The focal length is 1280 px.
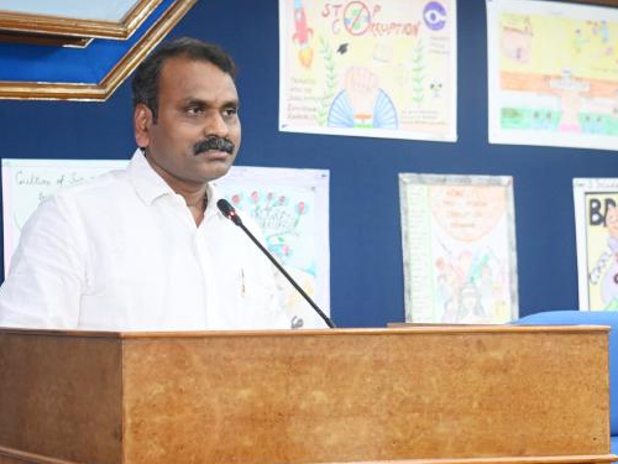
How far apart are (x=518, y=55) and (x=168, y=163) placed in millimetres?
1604

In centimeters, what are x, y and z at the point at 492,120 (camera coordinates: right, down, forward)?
(54, -33, 377)

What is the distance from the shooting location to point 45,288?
7.50 feet

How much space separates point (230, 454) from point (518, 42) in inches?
96.7

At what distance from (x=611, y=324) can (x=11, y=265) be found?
1099 millimetres

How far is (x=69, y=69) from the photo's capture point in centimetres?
309

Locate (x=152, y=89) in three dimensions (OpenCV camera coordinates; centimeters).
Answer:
(-32, -29, 261)

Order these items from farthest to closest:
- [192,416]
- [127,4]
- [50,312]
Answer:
[127,4]
[50,312]
[192,416]

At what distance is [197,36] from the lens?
3.32 meters

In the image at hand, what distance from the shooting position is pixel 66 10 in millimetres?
2949

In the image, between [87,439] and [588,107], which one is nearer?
[87,439]

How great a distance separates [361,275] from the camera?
353 cm

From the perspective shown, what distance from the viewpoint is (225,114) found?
2.55m

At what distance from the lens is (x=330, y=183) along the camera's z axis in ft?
11.5

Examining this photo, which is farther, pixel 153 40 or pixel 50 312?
pixel 153 40

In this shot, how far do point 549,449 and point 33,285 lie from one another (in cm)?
99

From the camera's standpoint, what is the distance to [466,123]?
3724 mm

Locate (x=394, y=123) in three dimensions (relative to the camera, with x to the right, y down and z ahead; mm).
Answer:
(242, -306, 3598)

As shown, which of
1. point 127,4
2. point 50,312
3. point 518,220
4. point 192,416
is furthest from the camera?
point 518,220

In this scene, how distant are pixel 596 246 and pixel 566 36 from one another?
646 millimetres

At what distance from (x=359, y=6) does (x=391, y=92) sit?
0.25 metres

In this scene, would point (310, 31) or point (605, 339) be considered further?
point (310, 31)

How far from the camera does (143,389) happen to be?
1.59m
